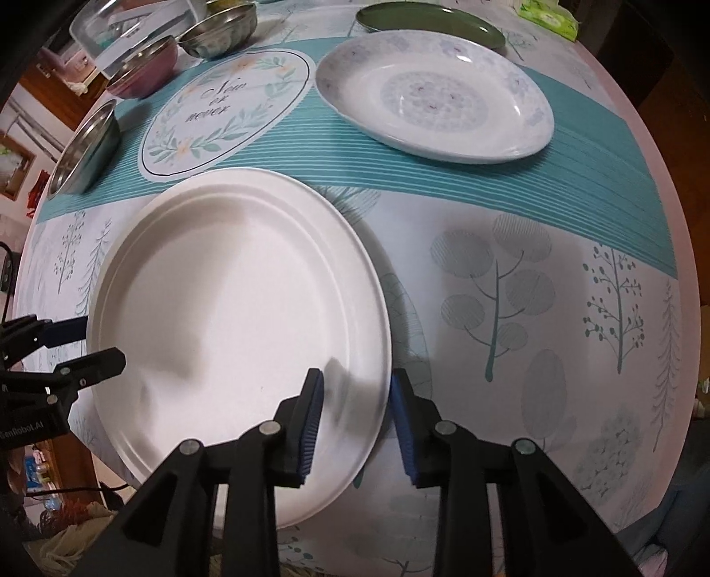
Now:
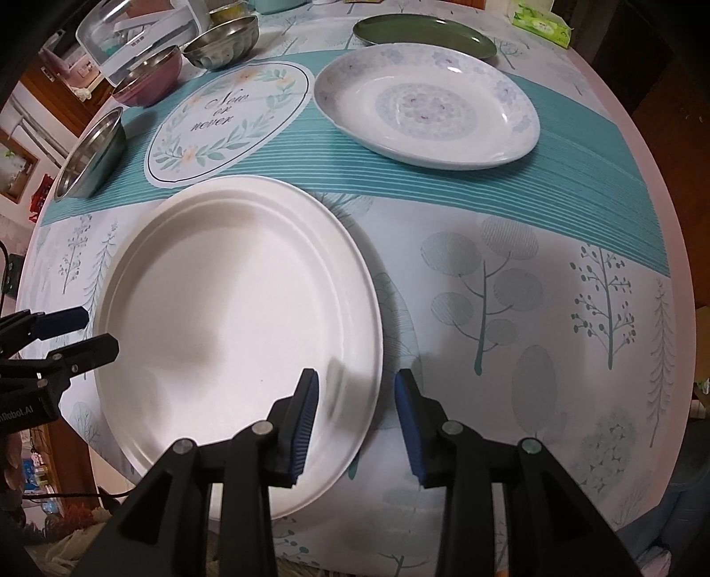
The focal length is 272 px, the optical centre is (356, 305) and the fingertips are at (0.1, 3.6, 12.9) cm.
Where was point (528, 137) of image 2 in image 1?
[542, 131]
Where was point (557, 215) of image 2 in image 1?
[569, 212]
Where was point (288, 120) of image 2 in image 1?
[287, 109]
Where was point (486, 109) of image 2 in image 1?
[497, 101]
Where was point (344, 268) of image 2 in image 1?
[348, 267]
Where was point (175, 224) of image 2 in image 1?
[170, 220]
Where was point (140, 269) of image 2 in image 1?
[134, 267]
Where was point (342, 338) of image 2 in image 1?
[347, 346]
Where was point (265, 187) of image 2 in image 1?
[263, 181]
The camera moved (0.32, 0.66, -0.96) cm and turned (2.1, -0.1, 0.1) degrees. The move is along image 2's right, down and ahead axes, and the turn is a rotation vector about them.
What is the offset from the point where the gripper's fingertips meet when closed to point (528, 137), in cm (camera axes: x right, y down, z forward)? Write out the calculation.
Match in image 1: (542, 131)
Lens distortion: too large to triangulate
Estimated depth ≈ 13.9 cm
Right of the camera ≈ 12.6 cm
Down from the camera ≈ -12.3 cm
Offset = (right, down, depth) − fingertips = (12.6, -12.3, 13.9) − (0.1, 3.6, 12.9) = (12.5, -15.9, 1.0) cm
Between the fingers? no
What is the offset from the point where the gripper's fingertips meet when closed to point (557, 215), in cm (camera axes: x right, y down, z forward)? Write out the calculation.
Match in image 1: (569, 212)
Lens distortion: too large to triangulate
Estimated depth ≈ 15.2 cm
Right of the camera ≈ 14.9 cm
Down from the camera ≈ -6.7 cm
Offset = (right, down, depth) − fingertips = (14.9, -6.7, 15.2) − (0.1, 3.6, 12.9) = (14.8, -10.3, 2.3) cm
Between the fingers? no
